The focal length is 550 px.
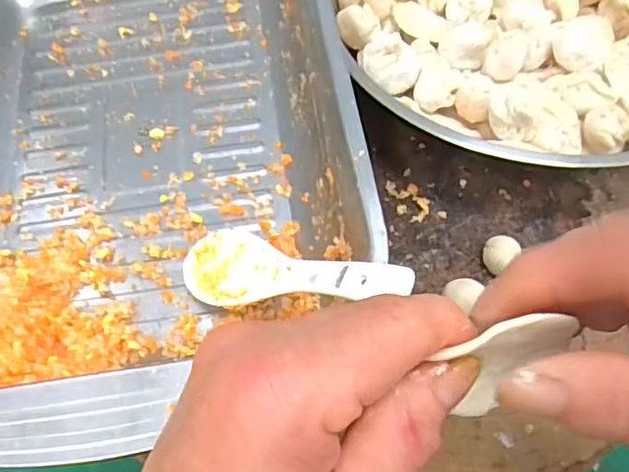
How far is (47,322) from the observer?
27.0 cm

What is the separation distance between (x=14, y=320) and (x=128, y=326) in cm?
5.3

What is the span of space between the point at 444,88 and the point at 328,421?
0.241 m

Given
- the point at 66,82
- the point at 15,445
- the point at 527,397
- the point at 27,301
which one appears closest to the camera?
the point at 527,397

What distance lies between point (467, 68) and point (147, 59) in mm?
209

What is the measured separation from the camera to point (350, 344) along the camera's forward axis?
12.2 centimetres

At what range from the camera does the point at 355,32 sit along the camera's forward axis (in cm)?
34.9

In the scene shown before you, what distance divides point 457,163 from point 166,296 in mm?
184

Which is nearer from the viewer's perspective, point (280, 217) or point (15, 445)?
point (15, 445)

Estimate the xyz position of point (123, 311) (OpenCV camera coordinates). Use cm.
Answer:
(-10.1, 4.0, 28.5)

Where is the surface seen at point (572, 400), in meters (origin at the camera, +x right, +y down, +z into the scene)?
(0.059, 0.038, 0.127)

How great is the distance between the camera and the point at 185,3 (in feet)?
1.327

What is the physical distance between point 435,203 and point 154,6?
249 mm

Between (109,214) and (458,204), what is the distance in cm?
20.2

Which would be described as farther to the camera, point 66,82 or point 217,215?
point 66,82

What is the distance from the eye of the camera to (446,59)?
332 millimetres

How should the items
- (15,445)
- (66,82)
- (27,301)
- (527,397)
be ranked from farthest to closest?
(66,82) > (27,301) > (15,445) > (527,397)

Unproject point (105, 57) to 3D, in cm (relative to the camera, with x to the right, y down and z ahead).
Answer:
(-14.4, -12.2, 38.3)

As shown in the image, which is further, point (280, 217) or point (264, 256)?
point (280, 217)

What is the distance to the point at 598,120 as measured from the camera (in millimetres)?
296

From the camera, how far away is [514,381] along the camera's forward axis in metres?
0.129

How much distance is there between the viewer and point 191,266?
295 millimetres

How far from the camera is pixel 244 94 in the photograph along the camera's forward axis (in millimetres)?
363
